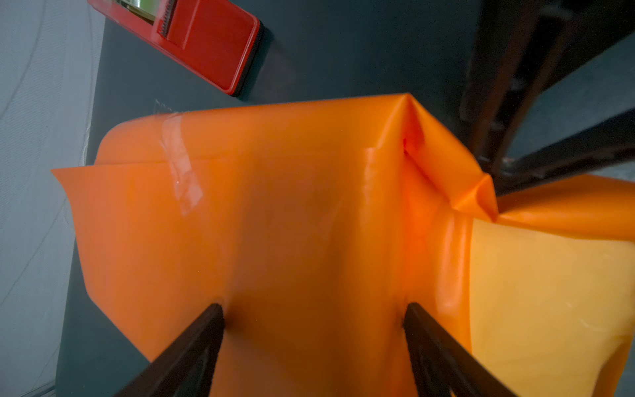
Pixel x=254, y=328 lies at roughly 88 mm from the camera.
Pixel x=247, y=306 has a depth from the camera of 90 mm.
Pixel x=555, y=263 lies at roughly 103 mm from the camera.
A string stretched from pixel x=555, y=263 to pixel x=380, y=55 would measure 135 mm.
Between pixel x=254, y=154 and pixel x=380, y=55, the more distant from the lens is pixel x=380, y=55.
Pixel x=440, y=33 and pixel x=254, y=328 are 165 mm apart.
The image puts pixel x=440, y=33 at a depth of 122 mm.
